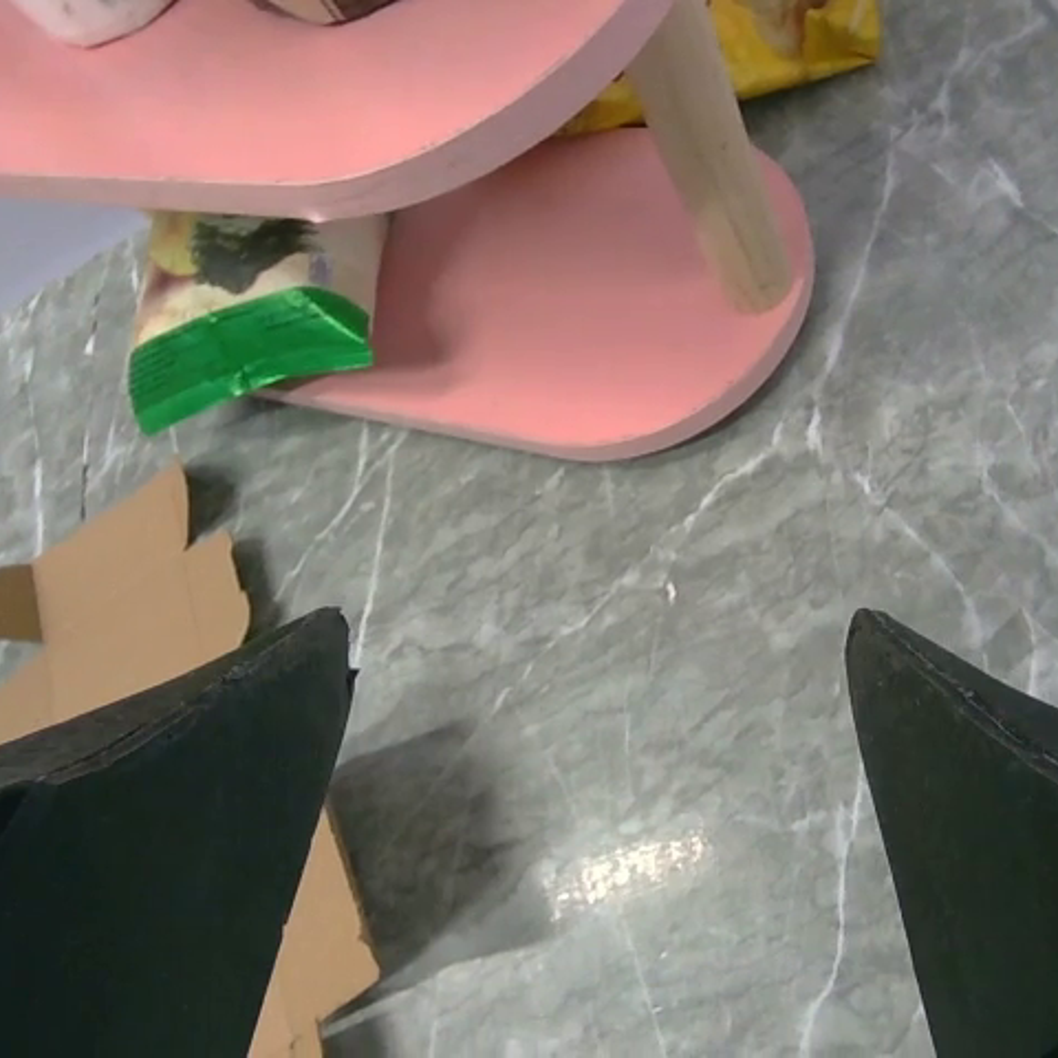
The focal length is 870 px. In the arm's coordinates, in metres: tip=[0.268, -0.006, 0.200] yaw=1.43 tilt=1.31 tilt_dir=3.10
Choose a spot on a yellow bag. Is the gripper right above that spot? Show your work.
Yellow bag: pixel (779, 42)
Going straight down, the gripper lands at: (816, 777)
Offset right in the picture: about 0.016 m (measured in the arm's xy plane; from this camera angle, the point appears left of the landing spot)
Offset up in the picture: about 0.360 m
Picture right, in the arm's axes = (cos(yaw), sin(yaw)) = (cos(1.43), sin(1.43)) = (0.140, 0.990)
Picture up, in the arm's axes = (-sin(yaw), cos(yaw)) = (-0.990, 0.140)
Move = offset right * picture right + offset up * picture up = 0.016 * (0.140, 0.990) + 0.360 * (-0.990, 0.140) = (-0.354, 0.066) m
Goal = tip + move = (0.268, -0.006) + (-0.354, 0.066) = (-0.086, 0.060) m
Distance to move = sqrt((-0.354)^2 + 0.066^2) = 0.360 m
Lined up (within 0.02 m)? 0.360 >= 0.02, so no
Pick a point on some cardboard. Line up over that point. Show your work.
Cardboard: pixel (128, 605)
Going straight down, the gripper lands at: (816, 777)
Offset right in the picture: about -0.374 m
Offset up in the picture: about 0.110 m
Picture right, in the arm's axes = (cos(yaw), sin(yaw)) = (cos(1.43), sin(1.43)) = (0.140, 0.990)
Picture up, in the arm's axes = (-sin(yaw), cos(yaw)) = (-0.990, 0.140)
Move = offset right * picture right + offset up * picture up = -0.374 * (0.140, 0.990) + 0.110 * (-0.990, 0.140) = (-0.161, -0.355) m
Goal = tip + move = (0.268, -0.006) + (-0.161, -0.355) = (0.107, -0.361) m
Distance to move = sqrt((-0.161)^2 + (-0.355)^2) = 0.390 m
Lined up already (within 0.02 m)? 0.390 >= 0.02, so no
